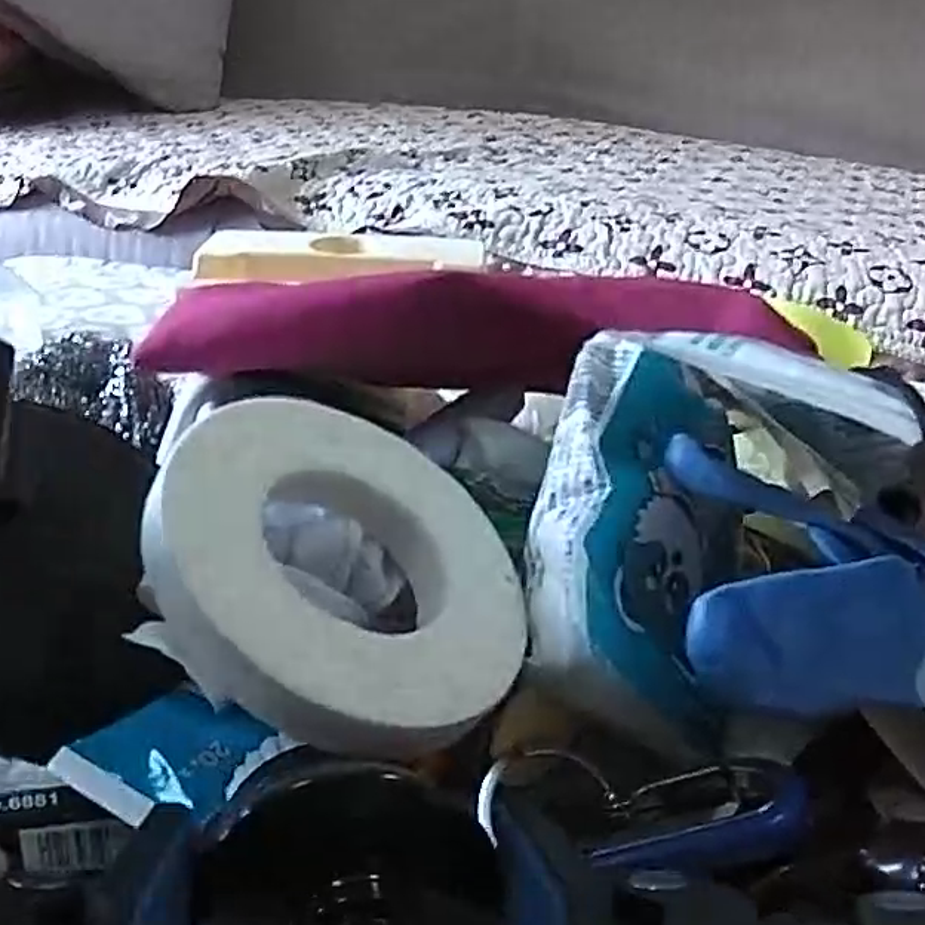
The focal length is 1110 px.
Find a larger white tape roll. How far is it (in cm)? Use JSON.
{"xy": [344, 690], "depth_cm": 12.4}
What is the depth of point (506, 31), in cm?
108.3
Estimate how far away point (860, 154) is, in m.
1.008
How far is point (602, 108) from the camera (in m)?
1.086
